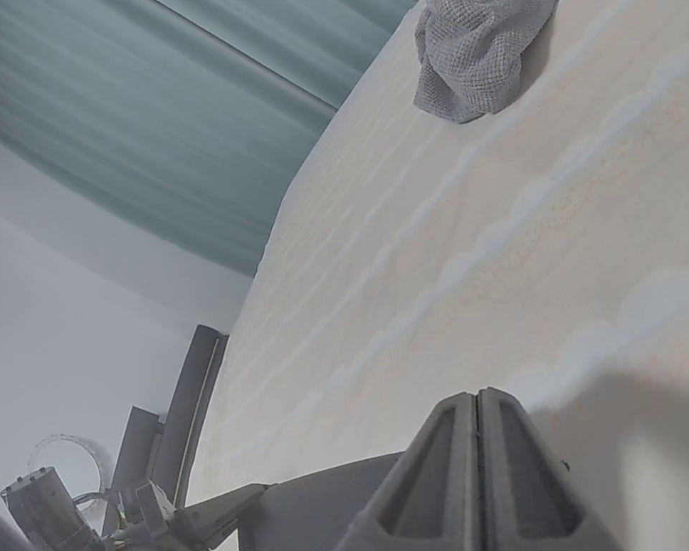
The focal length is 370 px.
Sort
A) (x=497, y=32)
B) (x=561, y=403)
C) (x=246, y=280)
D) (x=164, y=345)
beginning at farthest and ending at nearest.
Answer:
1. (x=246, y=280)
2. (x=164, y=345)
3. (x=497, y=32)
4. (x=561, y=403)

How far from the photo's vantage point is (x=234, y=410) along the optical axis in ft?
2.221

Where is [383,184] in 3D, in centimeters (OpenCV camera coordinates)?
(3.7, -9.1, 36.7)

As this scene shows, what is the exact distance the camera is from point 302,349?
0.407 m

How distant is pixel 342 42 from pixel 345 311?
1357mm

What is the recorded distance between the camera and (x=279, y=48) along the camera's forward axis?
1.384 m

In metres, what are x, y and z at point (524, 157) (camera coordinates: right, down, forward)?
(0.089, -0.059, 0.165)

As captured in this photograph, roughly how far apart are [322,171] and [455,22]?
0.680m

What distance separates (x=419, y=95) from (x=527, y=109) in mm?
119

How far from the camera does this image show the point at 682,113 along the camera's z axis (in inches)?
3.25

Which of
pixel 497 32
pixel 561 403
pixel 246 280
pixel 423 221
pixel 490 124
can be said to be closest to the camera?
pixel 561 403

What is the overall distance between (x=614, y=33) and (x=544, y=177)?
0.088 m

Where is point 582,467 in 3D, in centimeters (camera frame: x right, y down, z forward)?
(6.6, 6.1, 9.1)

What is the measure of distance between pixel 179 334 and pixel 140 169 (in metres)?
1.054

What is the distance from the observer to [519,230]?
0.152 metres

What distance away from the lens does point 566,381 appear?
10.6 cm

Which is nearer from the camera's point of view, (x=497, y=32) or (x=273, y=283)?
(x=497, y=32)

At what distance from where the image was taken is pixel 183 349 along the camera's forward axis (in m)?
2.494

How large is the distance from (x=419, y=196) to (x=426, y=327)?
0.116 metres

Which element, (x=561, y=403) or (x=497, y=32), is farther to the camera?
(x=497, y=32)

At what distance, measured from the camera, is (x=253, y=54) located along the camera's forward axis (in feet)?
4.683

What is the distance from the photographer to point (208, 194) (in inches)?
85.63

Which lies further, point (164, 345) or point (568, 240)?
point (164, 345)
